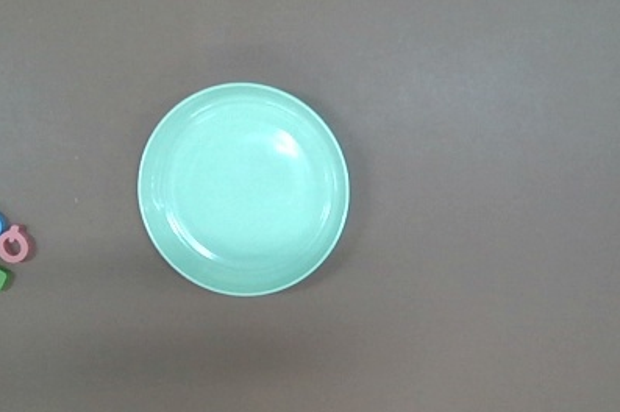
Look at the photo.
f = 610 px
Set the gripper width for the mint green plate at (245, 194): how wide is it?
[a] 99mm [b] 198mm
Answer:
[b] 198mm
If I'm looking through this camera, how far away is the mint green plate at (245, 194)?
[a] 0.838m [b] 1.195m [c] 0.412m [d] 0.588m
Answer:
[d] 0.588m
